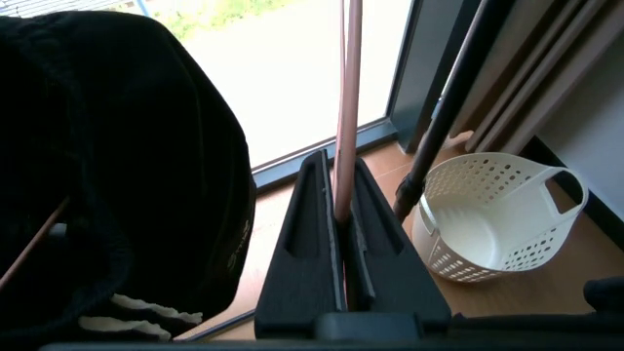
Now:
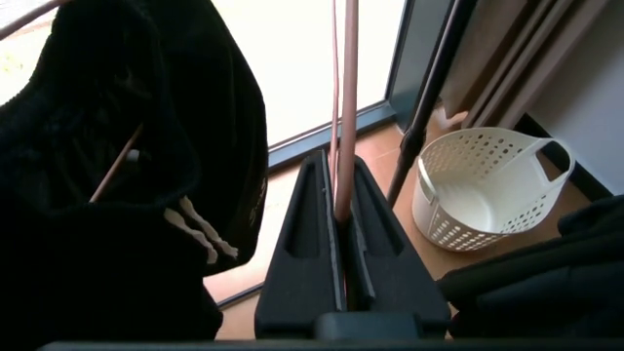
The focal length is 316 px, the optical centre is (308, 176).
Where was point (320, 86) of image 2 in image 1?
[317, 102]
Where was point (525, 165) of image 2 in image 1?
[533, 193]
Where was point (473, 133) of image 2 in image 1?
[478, 157]
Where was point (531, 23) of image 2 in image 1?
[542, 45]
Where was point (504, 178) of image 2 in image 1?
[510, 206]
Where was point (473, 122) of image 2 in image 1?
[478, 143]
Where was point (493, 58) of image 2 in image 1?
[501, 79]
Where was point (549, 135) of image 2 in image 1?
[559, 160]
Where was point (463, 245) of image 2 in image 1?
[465, 277]
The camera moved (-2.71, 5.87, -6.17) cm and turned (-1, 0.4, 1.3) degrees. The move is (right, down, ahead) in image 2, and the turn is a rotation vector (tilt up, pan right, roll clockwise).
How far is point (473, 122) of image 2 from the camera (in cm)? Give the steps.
In image 1: (478, 143)
Lens distortion: small
With the camera's turn undone = (478, 143) rotated by (1, -0.4, -1.3) degrees = (475, 134)
Parallax in y = 134 - 122 = 12 px
Pixels from centre = 134 - 176 = -42 px
Depth = (focal length · move down - pixels from centre · move ahead) / parallax = (316 · 5.87 - (-42) · (-6.17)) / 12 = (1854.92 - 259.14) / 12 = 1595.78 / 12 = 133.0 cm
